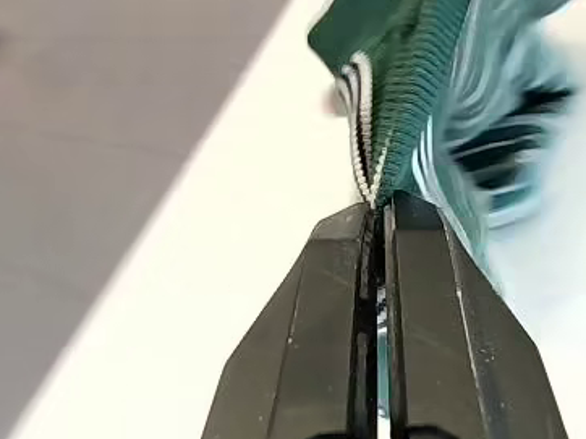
distance camera the spot at pixel (559,101)
(A) 188.8cm (B) 52.3cm (C) 27.5cm (D) 99.3cm
(C) 27.5cm
How far does the spot at pixel (298,285) lie from the point of view of this shot?
(A) 4.1cm (B) 1.5cm (C) 2.5cm (D) 6.9cm
(D) 6.9cm
What depth would a depth sensor at the camera report for the spot at pixel (225,383)?
(A) 12.2cm (B) 2.9cm (C) 6.0cm (D) 24.9cm
(C) 6.0cm
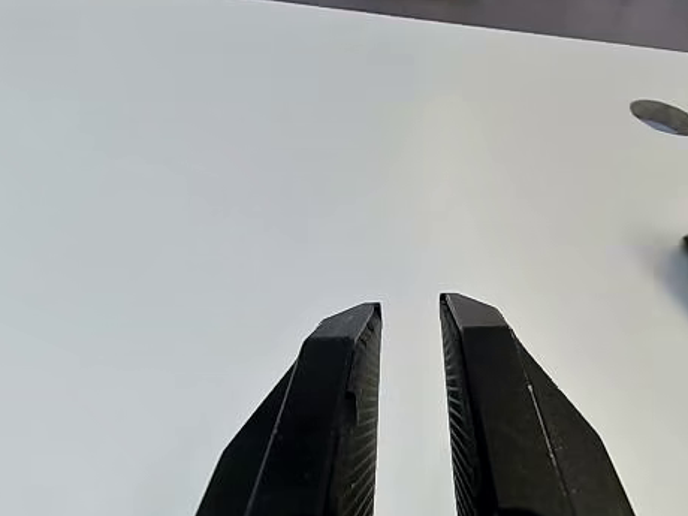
distance camera the spot at pixel (376,322)
(A) 5.1cm (B) 1.7cm (C) 2.9cm (D) 8.8cm
(D) 8.8cm
How far does the spot at pixel (687,344) lie from the point of view of this shot?
(A) 8.2cm (B) 13.2cm (C) 21.3cm
(C) 21.3cm
What depth would a depth sensor at the camera report for the spot at pixel (572,440)?
(A) 8.6cm (B) 13.1cm (C) 5.6cm
(C) 5.6cm
